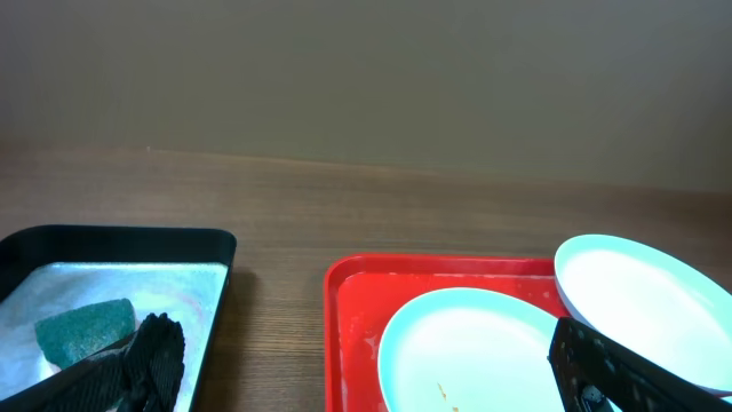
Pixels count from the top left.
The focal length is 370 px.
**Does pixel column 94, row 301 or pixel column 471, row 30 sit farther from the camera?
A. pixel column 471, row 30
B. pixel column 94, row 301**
A. pixel column 471, row 30

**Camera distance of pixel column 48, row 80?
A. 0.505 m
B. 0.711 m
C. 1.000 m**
A. 0.505 m

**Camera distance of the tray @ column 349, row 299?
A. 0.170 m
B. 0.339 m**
B. 0.339 m

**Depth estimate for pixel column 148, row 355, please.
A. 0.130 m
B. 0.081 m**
B. 0.081 m

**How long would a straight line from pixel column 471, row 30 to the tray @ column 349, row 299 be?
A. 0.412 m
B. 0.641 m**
A. 0.412 m

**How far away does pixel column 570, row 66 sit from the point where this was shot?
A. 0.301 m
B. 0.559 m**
B. 0.559 m

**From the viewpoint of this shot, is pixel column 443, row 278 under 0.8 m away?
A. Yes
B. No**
A. Yes

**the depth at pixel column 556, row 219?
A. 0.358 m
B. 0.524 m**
B. 0.524 m

